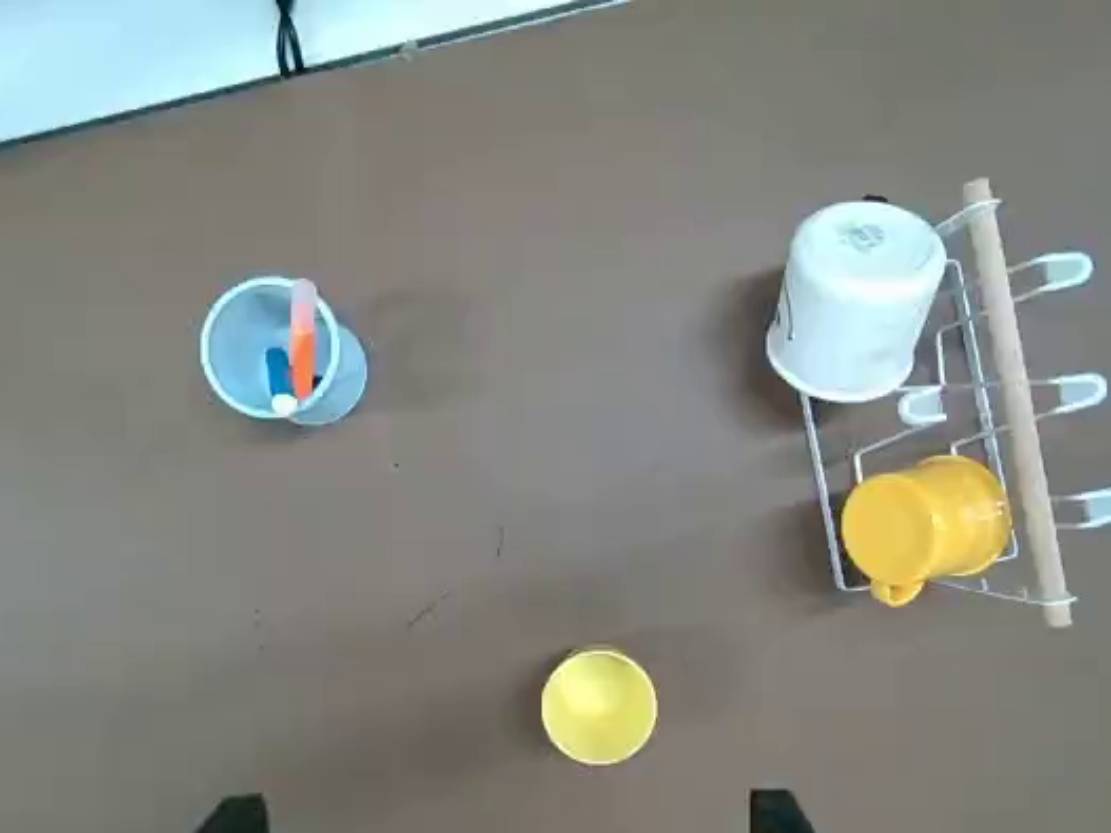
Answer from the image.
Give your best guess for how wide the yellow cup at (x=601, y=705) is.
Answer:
roughly 7.9 centimeters
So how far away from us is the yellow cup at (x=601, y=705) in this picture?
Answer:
roughly 58.0 centimeters
